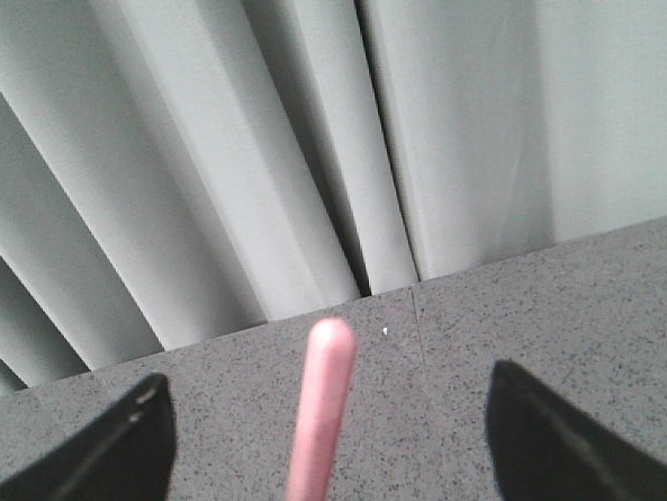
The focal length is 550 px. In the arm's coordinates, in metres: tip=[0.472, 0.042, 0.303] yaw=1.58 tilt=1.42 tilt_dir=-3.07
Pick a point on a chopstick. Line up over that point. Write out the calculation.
Chopstick: at (316, 432)
Spot straight below the gripper: below the picture
Offset right in the picture ≈ -0.001 m
Offset up in the picture ≈ -0.014 m (as if seen from straight overhead; perspective puts the point's pixel above the landing spot)
Picture right, in the arm's axes = (cos(yaw), sin(yaw)) = (cos(1.58), sin(1.58)) = (-0.009, 1.000)
Picture up, in the arm's axes = (-sin(yaw), cos(yaw)) = (-1.000, -0.009)
Move = offset right · picture right + offset up · picture up = -0.001 · (-0.009, 1.000) + (-0.014) · (-1.000, -0.009) = (0.014, -0.001) m
New position = tip + move = (0.472, 0.042) + (0.014, -0.001) = (0.486, 0.041) m
Length of the move = √(0.014² + (-0.001)²) = 0.014 m
Lined up to begin with (within 0.02 m)? 0.014 < 0.02, so yes
